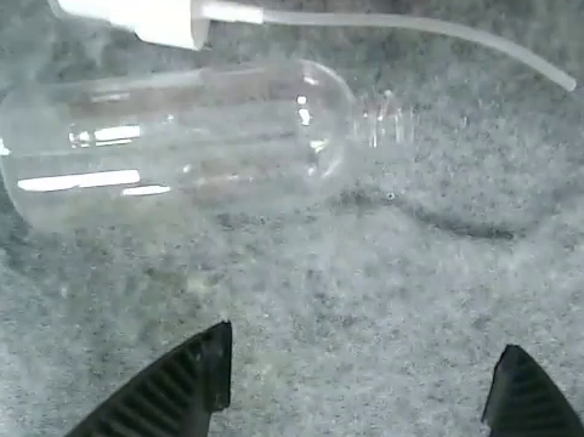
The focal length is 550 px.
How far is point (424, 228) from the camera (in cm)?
19.2
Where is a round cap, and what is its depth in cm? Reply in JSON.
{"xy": [156, 0], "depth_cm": 14.7}
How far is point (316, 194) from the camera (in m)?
0.189
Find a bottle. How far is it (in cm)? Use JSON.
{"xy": [242, 138], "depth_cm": 18.2}
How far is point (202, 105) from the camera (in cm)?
17.8
